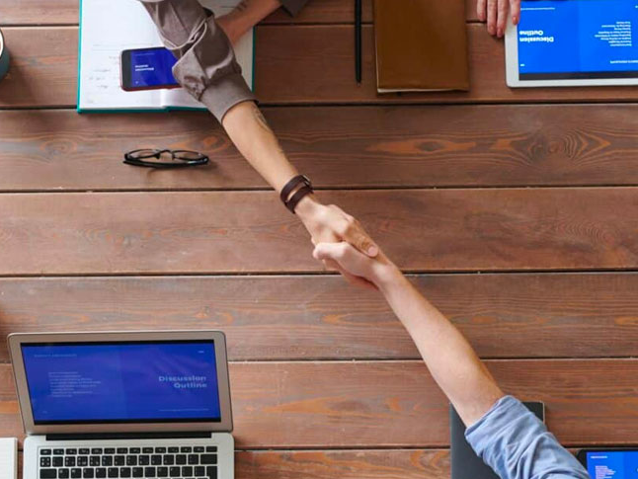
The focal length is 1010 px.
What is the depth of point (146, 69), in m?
1.888
